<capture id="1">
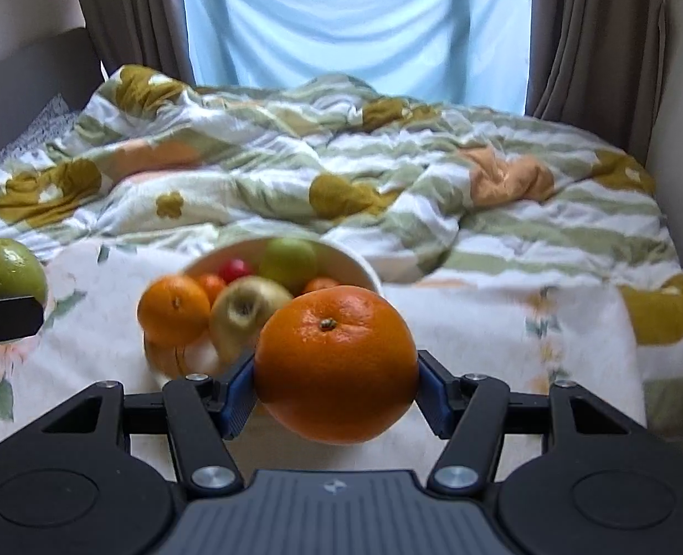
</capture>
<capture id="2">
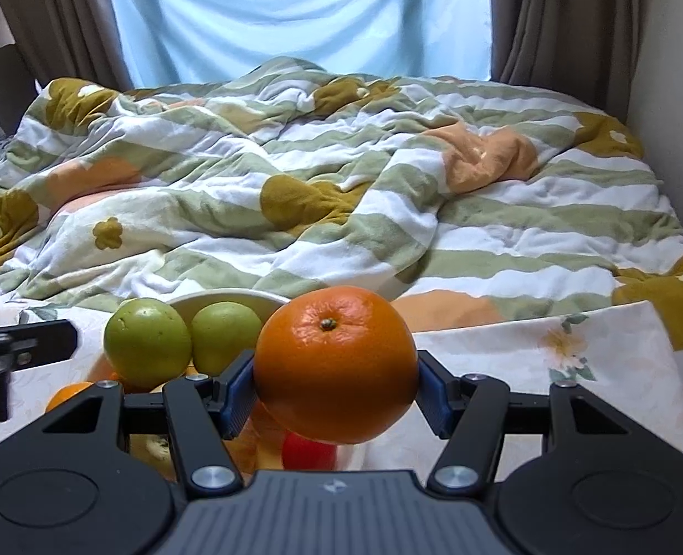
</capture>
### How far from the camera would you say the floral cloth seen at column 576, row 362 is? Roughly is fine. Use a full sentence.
The distance from the camera to the floral cloth seen at column 576, row 362 is 10 in.

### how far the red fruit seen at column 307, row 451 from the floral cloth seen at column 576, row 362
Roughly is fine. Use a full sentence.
distance from the red fruit seen at column 307, row 451 to the floral cloth seen at column 576, row 362 is roughly 7 in

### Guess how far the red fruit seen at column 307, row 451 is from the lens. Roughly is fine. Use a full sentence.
The range from the camera to the red fruit seen at column 307, row 451 is 8 in.

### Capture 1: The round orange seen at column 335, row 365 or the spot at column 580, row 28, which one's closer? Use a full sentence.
In the comparison between the spot at column 580, row 28 and the round orange seen at column 335, row 365, the closer to the camera is the round orange seen at column 335, row 365.

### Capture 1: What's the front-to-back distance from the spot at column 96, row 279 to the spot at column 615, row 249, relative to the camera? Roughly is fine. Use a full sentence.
The extra depth of the spot at column 615, row 249 over the spot at column 96, row 279 is 9 in.

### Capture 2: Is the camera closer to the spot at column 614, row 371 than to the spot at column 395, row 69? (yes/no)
Yes.

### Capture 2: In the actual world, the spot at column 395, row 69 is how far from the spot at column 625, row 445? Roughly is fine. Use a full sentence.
The spot at column 625, row 445 lies at a distance from the spot at column 395, row 69 of about 55 in.

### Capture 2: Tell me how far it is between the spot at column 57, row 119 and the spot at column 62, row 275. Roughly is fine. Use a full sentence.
The real-world distance between the spot at column 57, row 119 and the spot at column 62, row 275 is approximately 20 in.

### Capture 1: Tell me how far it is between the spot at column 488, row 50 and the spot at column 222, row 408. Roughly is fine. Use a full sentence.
Going straight from the spot at column 488, row 50 to the spot at column 222, row 408 covers 58 in.

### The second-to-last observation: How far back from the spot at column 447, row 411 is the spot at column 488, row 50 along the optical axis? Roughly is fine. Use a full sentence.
Seen from the camera, the spot at column 488, row 50 lies further off than the spot at column 447, row 411 by about 43 in.

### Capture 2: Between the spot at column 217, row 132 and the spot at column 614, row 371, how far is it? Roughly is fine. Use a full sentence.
The 3D distance between the spot at column 614, row 371 and the spot at column 217, row 132 comes to 32 in.

